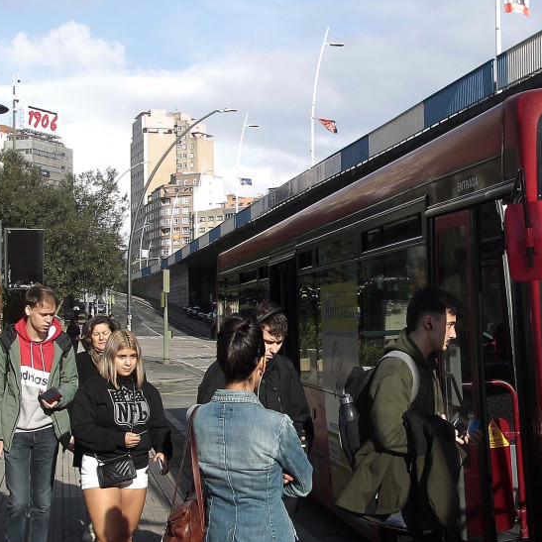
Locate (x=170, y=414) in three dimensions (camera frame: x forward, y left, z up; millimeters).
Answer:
(17738, 1905, -2732)

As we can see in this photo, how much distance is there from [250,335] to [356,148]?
3141 centimetres

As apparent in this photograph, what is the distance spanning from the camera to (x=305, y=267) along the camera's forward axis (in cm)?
834

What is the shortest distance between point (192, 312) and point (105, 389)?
72211 mm

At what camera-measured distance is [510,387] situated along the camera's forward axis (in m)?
4.18

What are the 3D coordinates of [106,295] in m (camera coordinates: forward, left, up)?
(41.61, 7.26, -1.11)

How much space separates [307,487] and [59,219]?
29.8 metres

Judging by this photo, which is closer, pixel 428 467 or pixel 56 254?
pixel 428 467

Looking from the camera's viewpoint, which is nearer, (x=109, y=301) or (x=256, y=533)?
(x=256, y=533)

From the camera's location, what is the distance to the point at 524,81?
20.3 metres

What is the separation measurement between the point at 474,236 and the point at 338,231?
2.68 m

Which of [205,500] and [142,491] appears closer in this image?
[205,500]

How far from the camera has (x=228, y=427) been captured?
10.5 feet

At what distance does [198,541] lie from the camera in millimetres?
3311

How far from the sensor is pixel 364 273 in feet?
21.7

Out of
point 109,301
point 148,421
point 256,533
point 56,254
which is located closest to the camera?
point 256,533

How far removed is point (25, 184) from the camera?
102ft

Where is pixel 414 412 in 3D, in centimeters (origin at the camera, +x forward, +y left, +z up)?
(425, -65, -64)

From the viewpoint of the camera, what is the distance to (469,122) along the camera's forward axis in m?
4.92

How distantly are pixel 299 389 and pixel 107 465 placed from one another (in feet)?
4.23

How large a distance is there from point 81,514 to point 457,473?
4.97 meters

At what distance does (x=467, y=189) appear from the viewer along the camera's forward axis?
4.70 meters

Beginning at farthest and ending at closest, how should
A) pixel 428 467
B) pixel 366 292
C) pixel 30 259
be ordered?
pixel 30 259 → pixel 366 292 → pixel 428 467
